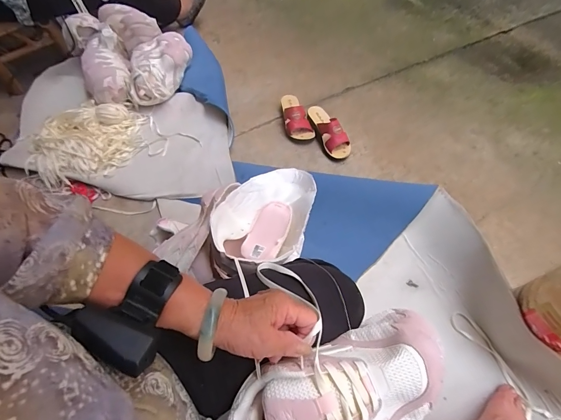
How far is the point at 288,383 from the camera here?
1.042ft

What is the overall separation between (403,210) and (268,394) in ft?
2.12

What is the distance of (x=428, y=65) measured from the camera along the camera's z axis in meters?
1.25

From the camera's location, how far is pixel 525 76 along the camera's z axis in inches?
47.06

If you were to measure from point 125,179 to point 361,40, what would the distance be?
110.6cm

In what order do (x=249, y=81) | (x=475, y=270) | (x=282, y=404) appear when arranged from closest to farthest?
(x=282, y=404) → (x=475, y=270) → (x=249, y=81)

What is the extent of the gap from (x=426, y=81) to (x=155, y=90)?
100.9cm

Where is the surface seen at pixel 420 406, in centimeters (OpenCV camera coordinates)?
(14.7, 20.7, 32.7)

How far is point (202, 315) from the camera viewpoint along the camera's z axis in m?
0.28

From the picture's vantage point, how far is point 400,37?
1.36 metres

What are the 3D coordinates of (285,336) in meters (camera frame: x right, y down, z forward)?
(0.005, 0.125, 0.307)

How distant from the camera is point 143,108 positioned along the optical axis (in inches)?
45.63

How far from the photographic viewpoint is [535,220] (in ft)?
2.85

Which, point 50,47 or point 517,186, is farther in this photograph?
point 50,47

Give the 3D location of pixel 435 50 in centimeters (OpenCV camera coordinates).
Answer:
(63.5, -65.6, 128.2)

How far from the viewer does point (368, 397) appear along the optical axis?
31.3cm

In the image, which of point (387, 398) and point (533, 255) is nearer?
point (387, 398)

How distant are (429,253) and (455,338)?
202mm

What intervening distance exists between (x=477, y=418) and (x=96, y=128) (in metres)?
1.28

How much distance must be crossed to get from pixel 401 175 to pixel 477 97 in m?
0.50

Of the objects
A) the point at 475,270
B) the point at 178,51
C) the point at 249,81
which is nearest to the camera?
the point at 475,270

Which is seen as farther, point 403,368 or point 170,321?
point 403,368

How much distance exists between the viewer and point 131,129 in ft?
3.56
